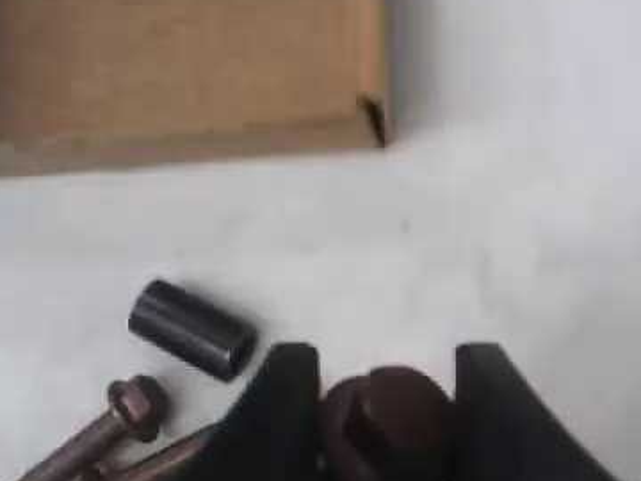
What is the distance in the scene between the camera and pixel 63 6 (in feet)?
0.981

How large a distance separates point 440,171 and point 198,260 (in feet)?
0.263

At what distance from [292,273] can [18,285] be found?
0.089 m

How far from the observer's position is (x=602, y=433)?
0.793 ft

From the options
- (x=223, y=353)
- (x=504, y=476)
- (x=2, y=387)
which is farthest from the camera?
(x=2, y=387)

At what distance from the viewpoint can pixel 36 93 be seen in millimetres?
296

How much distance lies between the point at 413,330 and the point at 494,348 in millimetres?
143

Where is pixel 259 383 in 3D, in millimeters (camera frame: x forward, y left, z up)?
(104, 7, -16)

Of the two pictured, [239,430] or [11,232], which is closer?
[239,430]

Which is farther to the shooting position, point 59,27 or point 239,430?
point 59,27

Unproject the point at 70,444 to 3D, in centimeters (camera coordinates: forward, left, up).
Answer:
(26.6, 7.2, -5.8)

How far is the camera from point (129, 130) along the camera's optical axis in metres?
0.248

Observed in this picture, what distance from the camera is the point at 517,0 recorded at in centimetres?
26.5

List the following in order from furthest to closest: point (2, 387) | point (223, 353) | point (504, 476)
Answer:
point (2, 387) > point (223, 353) > point (504, 476)

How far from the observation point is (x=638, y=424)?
240mm

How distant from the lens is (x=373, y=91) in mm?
228

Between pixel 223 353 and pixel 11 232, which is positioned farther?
pixel 11 232

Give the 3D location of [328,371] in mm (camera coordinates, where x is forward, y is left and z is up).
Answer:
(261, -3, -38)

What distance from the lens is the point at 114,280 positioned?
11.08 inches

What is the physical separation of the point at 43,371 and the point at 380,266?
109 millimetres

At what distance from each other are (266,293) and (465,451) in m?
0.168

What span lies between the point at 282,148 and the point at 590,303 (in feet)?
0.333

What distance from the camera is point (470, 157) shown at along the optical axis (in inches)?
10.30
